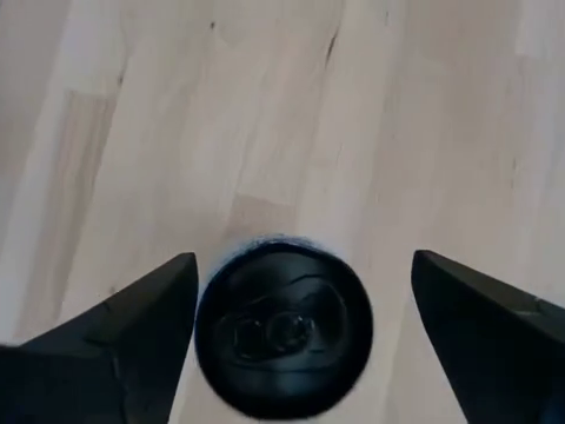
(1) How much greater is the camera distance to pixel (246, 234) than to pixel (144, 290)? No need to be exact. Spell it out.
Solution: nineteen centimetres
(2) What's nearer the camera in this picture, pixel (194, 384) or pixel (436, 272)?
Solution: pixel (436, 272)
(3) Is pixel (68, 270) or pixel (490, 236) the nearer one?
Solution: pixel (68, 270)
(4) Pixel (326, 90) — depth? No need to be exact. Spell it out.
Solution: twenty-eight centimetres
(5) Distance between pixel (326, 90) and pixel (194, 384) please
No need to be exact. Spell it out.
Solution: twenty-three centimetres
